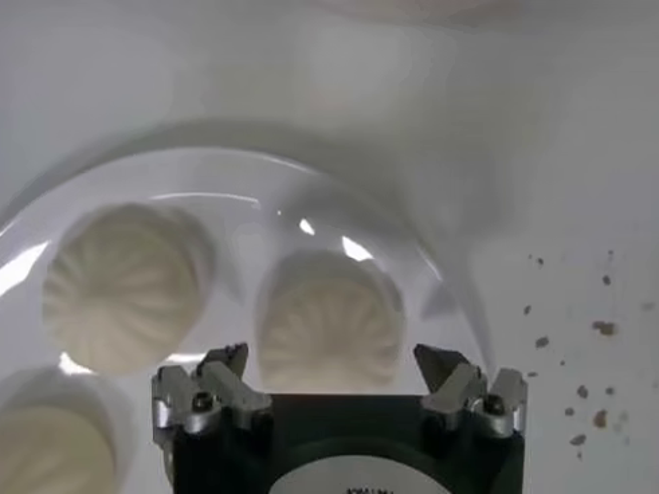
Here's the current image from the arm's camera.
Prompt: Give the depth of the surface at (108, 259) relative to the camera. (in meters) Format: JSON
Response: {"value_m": 0.21}

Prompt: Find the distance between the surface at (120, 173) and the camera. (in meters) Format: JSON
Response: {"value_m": 0.23}

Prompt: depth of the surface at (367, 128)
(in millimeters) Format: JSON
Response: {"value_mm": 271}

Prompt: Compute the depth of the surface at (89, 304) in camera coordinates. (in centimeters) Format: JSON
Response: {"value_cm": 20}

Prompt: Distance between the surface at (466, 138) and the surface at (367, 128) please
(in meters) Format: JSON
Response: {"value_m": 0.06}

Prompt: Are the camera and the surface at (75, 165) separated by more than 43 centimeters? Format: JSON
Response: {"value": false}

